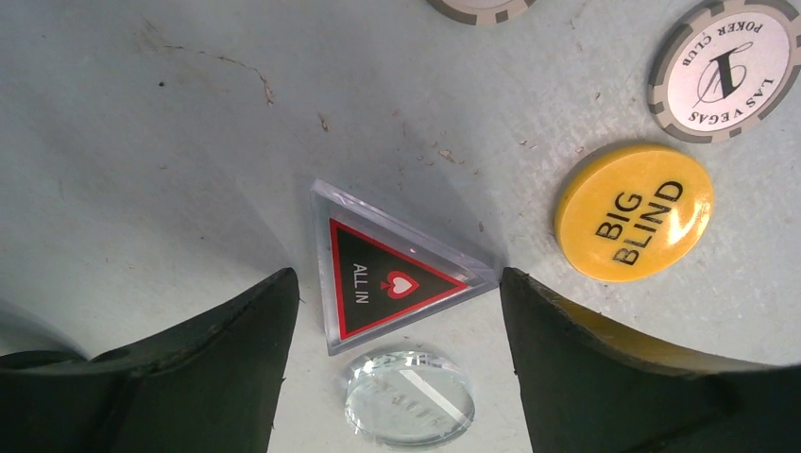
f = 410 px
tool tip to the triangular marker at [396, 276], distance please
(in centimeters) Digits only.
0.6
